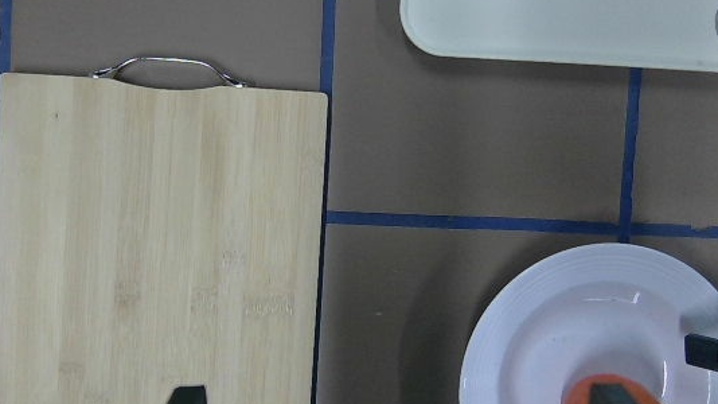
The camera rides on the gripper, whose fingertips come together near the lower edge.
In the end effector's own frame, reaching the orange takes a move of 6.4 inches right, 5.8 inches down and 11.7 inches forward.
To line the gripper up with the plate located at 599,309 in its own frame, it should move 7.2 inches right and 3.2 inches down.
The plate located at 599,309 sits 19.0 inches from the camera.
